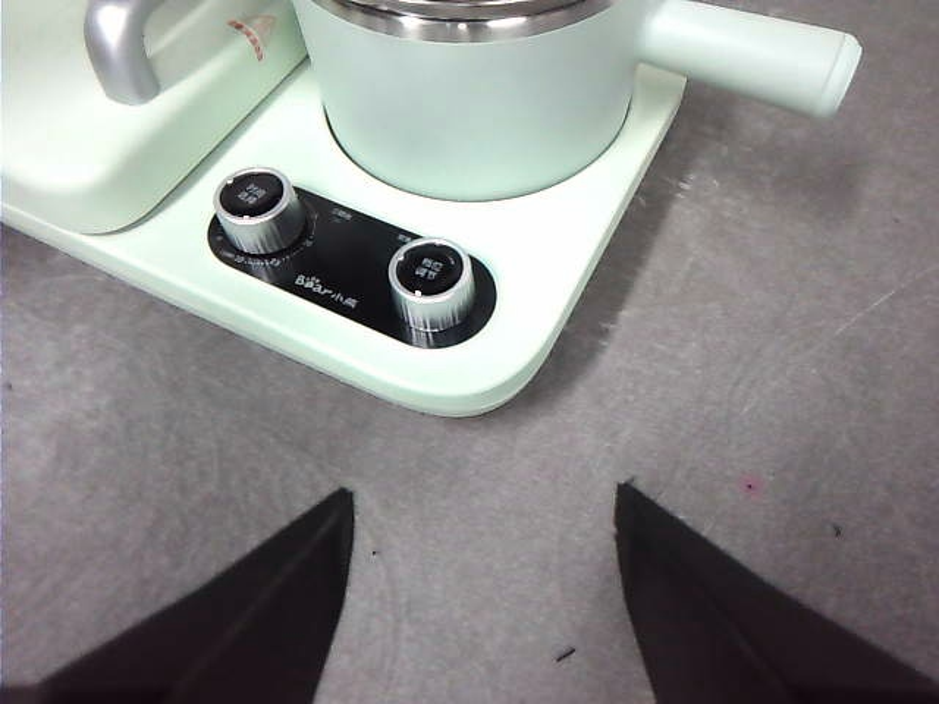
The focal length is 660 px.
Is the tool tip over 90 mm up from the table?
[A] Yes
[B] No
[A] Yes
